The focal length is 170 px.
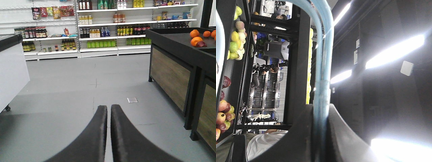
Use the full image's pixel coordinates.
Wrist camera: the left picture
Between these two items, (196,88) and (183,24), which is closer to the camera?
(196,88)

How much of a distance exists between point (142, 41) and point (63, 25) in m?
1.936

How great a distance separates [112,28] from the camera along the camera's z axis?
4107 millimetres

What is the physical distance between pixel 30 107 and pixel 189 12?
3974 millimetres

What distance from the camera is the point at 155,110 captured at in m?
1.782

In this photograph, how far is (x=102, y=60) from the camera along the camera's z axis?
365.6 centimetres

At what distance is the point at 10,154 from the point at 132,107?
119.9 centimetres

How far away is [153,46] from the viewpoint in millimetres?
2194

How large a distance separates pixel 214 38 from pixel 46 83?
7.529ft

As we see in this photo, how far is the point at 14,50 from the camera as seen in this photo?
5.111ft

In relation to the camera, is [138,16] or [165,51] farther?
[138,16]

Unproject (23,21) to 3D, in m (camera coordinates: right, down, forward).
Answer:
(-1.952, -1.259, 3.913)

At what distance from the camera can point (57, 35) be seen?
3.852 metres

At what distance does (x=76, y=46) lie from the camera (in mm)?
4126

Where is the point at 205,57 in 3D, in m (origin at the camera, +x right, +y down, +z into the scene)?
(0.630, -0.116, 1.079)

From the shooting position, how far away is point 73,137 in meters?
1.467

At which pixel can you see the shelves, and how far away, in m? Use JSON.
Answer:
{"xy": [101, 30], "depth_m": 3.876}

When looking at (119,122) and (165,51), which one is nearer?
(119,122)
